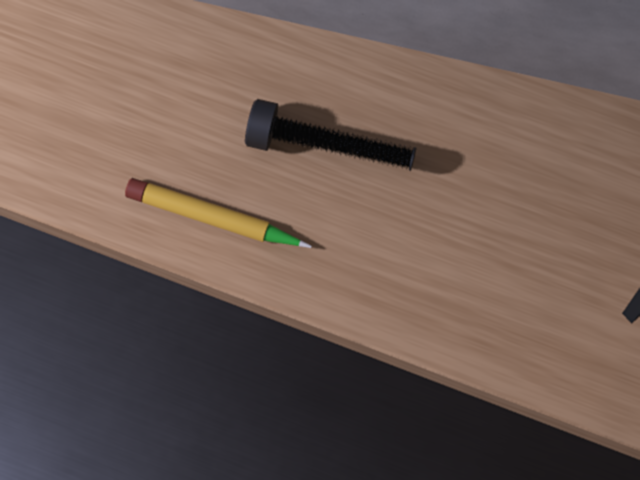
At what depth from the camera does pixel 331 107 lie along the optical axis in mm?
1220

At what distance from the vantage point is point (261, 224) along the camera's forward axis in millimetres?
1188

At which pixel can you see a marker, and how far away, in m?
(208, 213), 1.190 m

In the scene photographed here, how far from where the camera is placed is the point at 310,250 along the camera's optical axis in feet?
3.927

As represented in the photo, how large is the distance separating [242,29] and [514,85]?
17.6 cm

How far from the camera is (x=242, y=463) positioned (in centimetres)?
199.4

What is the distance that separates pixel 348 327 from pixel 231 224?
3.75 inches

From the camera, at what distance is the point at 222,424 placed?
2004 millimetres

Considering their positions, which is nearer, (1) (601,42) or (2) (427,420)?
(1) (601,42)

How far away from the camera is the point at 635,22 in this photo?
1104mm

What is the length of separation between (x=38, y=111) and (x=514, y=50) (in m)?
0.299

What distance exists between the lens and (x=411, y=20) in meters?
1.183

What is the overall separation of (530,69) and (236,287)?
9.00 inches

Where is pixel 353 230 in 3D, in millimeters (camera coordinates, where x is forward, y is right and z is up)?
(1200, 21, 6)

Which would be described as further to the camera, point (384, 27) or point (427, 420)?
point (427, 420)

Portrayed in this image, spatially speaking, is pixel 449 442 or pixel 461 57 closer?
pixel 461 57

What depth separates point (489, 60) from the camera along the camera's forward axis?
3.991 ft

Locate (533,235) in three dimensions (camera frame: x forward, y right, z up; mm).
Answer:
(1199, 132, 3)
